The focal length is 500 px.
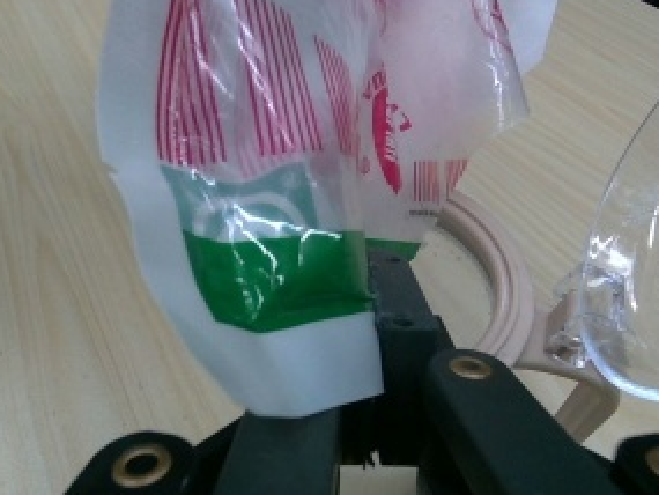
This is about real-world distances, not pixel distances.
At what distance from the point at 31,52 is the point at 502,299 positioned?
388 millimetres

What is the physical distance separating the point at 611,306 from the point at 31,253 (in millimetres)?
253

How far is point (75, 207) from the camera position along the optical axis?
26.9cm

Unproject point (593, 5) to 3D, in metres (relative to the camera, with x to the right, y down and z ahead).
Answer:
(0.236, -0.217, 0.459)

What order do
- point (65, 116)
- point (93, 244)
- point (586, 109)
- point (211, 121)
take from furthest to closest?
point (586, 109)
point (65, 116)
point (93, 244)
point (211, 121)

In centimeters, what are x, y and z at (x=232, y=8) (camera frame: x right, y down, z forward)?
(-1.2, -2.9, 6.2)

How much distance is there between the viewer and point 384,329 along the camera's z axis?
0.079 meters

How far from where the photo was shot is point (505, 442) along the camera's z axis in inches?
2.30

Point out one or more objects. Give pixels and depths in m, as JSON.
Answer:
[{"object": "bag", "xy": [264, 257], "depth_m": 0.066}]

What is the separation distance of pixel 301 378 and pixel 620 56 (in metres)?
0.441

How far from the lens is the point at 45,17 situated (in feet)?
1.307

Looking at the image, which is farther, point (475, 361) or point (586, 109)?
point (586, 109)

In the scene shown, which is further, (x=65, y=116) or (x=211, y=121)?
(x=65, y=116)

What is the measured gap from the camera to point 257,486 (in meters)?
0.053

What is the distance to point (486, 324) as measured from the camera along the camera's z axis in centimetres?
13.5

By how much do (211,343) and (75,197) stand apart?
0.806ft

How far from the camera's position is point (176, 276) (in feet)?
0.214

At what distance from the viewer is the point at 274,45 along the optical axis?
6.5cm
